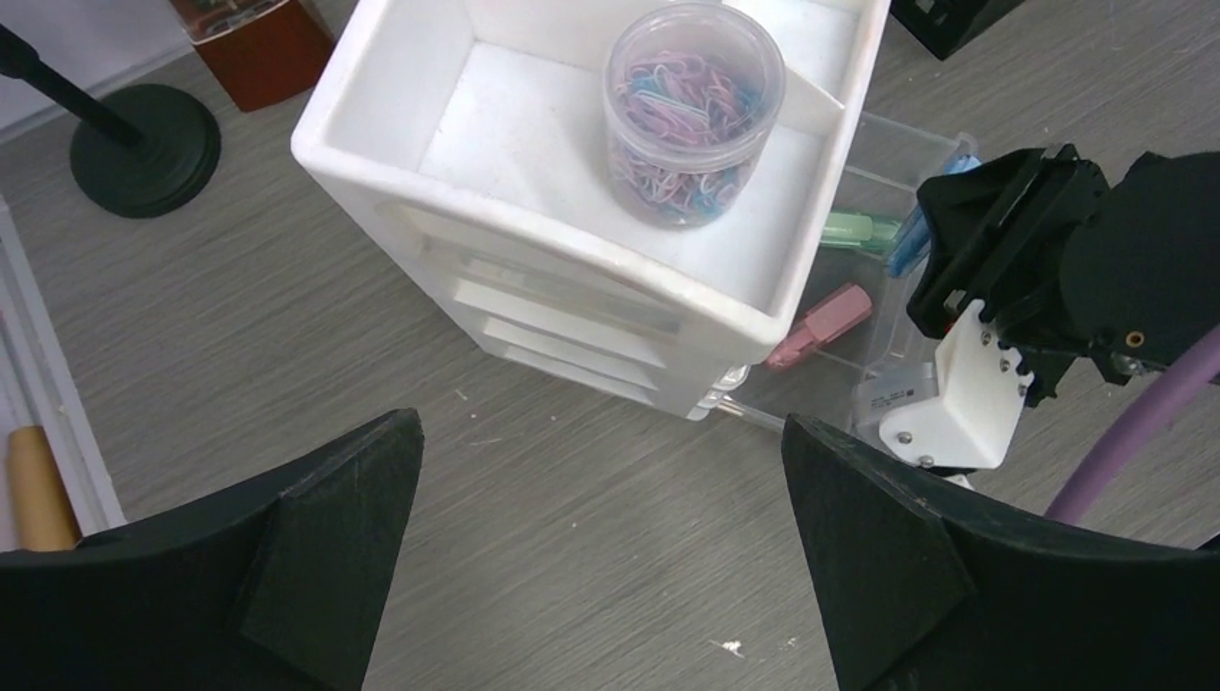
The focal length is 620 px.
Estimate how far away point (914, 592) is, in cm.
8.6
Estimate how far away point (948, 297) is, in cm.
27.6
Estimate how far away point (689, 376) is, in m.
0.295
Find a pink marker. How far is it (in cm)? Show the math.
Location: (836, 315)
Edges: (766, 366), (866, 293)
Span in pixels = √((866 − 766)² + (366 − 293)²) = 124 px
Actual span ≈ 8.4 cm
Depth = focal length × actual span ÷ span in pixels = 620 × 8.4 ÷ 124 = 42.0 cm
